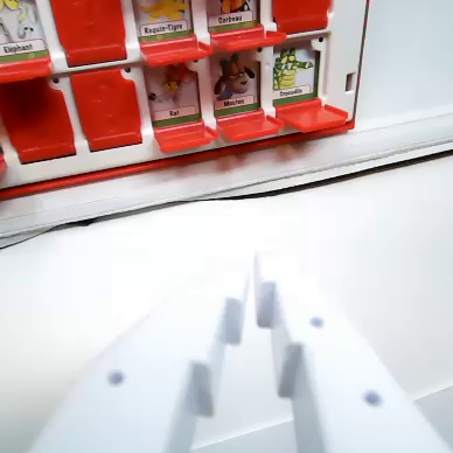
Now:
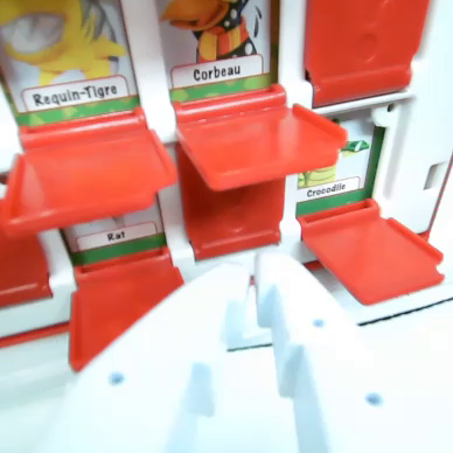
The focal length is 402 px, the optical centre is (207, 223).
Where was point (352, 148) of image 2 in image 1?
[303, 66]
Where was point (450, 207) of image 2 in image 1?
[368, 111]
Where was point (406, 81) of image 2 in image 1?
[325, 23]
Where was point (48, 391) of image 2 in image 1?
[134, 207]
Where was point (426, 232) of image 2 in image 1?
[352, 120]
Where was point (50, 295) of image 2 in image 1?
[141, 141]
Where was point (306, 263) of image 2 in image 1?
[281, 139]
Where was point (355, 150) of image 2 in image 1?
[305, 67]
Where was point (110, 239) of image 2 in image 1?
[171, 115]
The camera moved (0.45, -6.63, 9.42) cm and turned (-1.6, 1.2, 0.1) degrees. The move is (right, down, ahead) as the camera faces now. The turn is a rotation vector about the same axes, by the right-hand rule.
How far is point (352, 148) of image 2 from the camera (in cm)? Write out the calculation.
Same point in image 1: (303, 66)
Lens distortion: small
Corrected for the turn = (303, 66) rotated by (1.6, -1.2, -0.1) degrees = (295, 54)
Parallax in y = 54 − 148 = -94 px
Pixels from centre = 54 − 223 = -169 px
Depth = (focal length × move down − pixels from centre × move ahead) ÷ parallax = (402 × (-6.63) − (-169) × 9.42) ÷ (-94) = (-2665.26 − (-1591.98)) ÷ (-94) = -1073.28 ÷ (-94) = 11.4 cm
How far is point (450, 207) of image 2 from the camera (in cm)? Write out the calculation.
Same point in image 1: (368, 111)
Lens distortion: small
Corrected for the turn = (368, 111) rotated by (1.6, -1.2, -0.1) degrees = (359, 99)
Parallax in y = 99 − 207 = -108 px
Pixels from centre = 99 − 223 = -124 px
Depth = (focal length × move down − pixels from centre × move ahead) ÷ parallax = (402 × (-6.63) − (-124) × 9.42) ÷ (-108) = (-2665.26 − (-1168.08)) ÷ (-108) = -1497.18 ÷ (-108) = 13.9 cm
